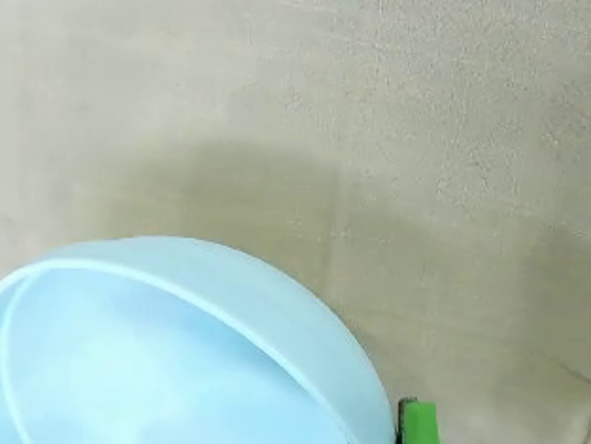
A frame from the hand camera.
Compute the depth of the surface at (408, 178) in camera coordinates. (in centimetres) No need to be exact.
It's 16 centimetres away.
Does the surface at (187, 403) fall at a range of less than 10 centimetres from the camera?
No
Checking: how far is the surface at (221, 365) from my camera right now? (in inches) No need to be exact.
The depth is 6 inches.
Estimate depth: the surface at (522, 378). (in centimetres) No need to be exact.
I'd estimate 17 centimetres.
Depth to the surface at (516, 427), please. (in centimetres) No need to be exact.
About 18 centimetres.
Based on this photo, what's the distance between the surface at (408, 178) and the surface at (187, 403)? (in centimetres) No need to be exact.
Somewhere around 8 centimetres.
